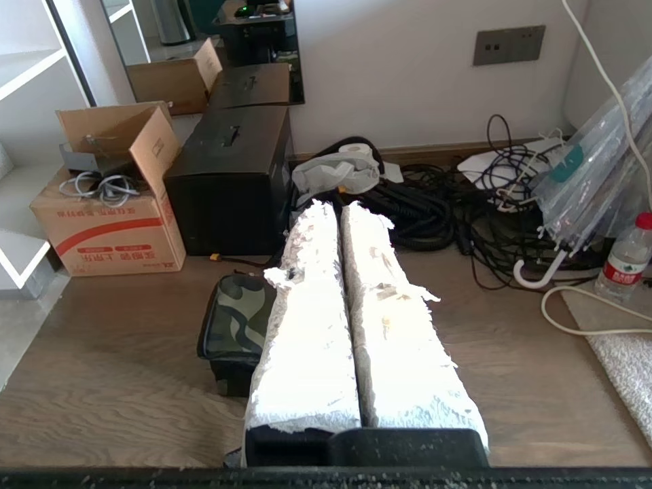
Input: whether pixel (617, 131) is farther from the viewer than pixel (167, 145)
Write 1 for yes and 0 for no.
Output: 0
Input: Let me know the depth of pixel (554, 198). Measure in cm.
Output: 90 cm
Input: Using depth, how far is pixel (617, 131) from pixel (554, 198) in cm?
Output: 16 cm
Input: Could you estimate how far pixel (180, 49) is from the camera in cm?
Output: 128 cm
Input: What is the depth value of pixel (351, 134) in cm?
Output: 137 cm
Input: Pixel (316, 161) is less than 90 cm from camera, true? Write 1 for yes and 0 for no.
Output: 0
